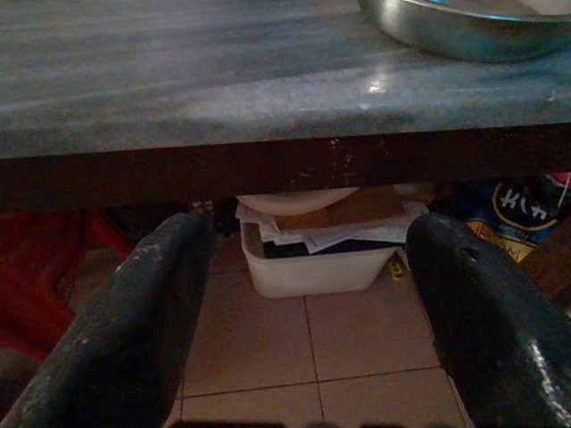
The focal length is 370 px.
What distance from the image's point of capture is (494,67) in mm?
181

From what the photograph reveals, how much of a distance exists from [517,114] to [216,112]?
0.464 ft

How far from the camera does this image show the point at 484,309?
68mm

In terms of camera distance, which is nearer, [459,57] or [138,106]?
[138,106]

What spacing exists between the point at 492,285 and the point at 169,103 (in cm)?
13.7

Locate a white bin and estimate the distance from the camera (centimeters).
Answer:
(312, 254), 65.1 centimeters

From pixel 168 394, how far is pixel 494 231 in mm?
784

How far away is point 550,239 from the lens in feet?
1.55

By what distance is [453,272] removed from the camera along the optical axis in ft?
0.26

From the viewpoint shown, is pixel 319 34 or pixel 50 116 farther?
pixel 319 34

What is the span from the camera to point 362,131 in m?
0.16

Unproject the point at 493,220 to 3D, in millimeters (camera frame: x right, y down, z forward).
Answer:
(408, 11, 723)

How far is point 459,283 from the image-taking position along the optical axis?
77mm

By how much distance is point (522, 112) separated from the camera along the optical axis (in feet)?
0.56

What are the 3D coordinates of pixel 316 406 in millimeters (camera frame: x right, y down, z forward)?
(50, 376, 708)

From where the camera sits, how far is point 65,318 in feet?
1.43

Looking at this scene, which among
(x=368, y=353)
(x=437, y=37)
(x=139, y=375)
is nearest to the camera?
(x=139, y=375)

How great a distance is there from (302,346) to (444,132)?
0.69 metres
